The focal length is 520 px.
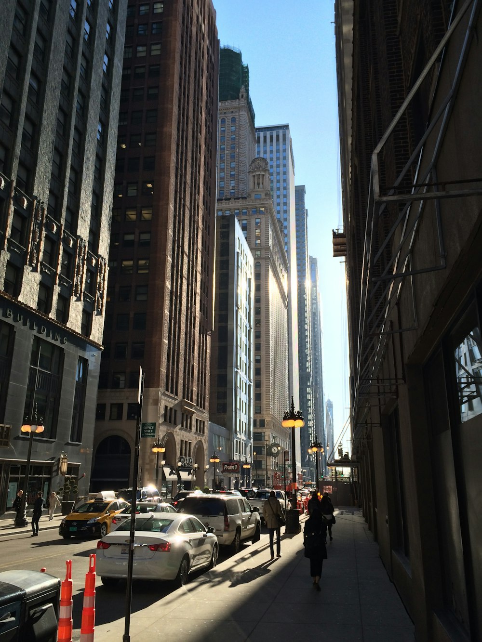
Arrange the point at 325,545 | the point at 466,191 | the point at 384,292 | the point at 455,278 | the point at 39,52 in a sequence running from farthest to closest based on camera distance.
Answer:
the point at 39,52 > the point at 325,545 > the point at 384,292 > the point at 455,278 > the point at 466,191

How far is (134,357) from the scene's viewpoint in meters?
59.8

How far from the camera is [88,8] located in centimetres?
4638

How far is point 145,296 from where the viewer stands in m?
61.4

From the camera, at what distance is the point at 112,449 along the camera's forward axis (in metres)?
57.6

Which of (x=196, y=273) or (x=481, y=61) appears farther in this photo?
(x=196, y=273)

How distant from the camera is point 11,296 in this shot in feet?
106

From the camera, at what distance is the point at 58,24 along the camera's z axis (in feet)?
131

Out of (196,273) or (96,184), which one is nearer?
(96,184)

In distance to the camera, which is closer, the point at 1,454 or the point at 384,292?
the point at 384,292

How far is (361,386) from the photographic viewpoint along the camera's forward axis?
9742 millimetres

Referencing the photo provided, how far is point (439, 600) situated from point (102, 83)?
2066 inches

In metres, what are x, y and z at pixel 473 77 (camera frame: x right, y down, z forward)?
(1.66, -1.74, 3.71)

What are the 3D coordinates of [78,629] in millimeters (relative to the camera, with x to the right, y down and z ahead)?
(-2606, 4949, 8336)

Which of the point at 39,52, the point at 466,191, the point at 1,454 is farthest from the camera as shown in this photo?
the point at 39,52

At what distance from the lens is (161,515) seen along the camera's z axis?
12484 millimetres

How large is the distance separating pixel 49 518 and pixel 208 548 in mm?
21709

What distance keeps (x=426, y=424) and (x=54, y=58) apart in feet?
137

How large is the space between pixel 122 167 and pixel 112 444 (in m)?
34.5

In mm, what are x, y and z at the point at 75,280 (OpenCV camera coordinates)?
(-12976, -3183, 40906)

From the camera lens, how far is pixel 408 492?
8008 mm

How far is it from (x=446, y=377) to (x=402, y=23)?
7.46 metres

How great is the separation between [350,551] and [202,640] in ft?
35.3
